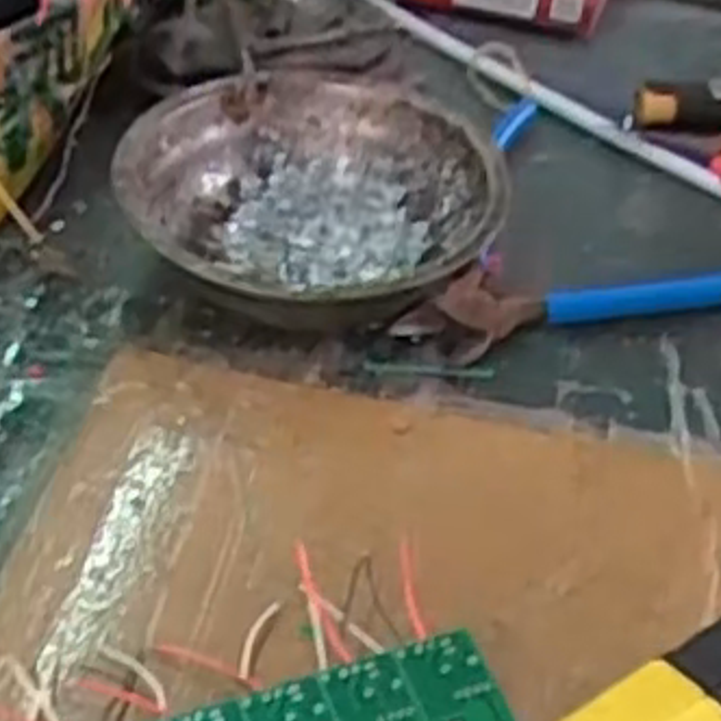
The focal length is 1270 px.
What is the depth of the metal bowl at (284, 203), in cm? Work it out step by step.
Edges: (112, 190), (509, 190)
True span ≈ 13.6 cm
Span in the image = 509 − 112 = 397 px
Distance from the camera = focal length × true span ÷ span in the image = 1270 × 13.6 ÷ 397 = 43.5 cm
